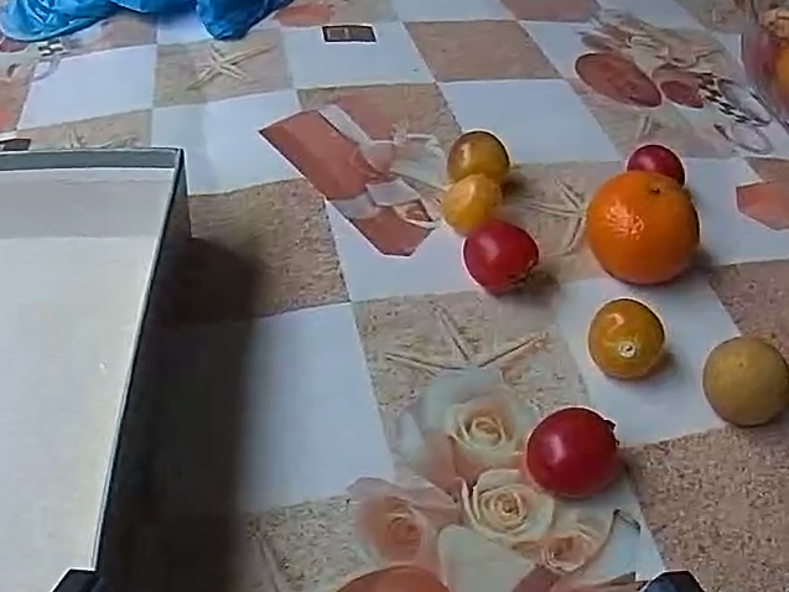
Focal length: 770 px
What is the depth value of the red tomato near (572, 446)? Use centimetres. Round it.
Roughly 19 centimetres.
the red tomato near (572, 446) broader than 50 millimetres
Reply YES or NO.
NO
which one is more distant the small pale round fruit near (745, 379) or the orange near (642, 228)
Farther: the orange
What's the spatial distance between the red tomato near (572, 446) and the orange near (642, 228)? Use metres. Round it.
The distance is about 0.09 metres.
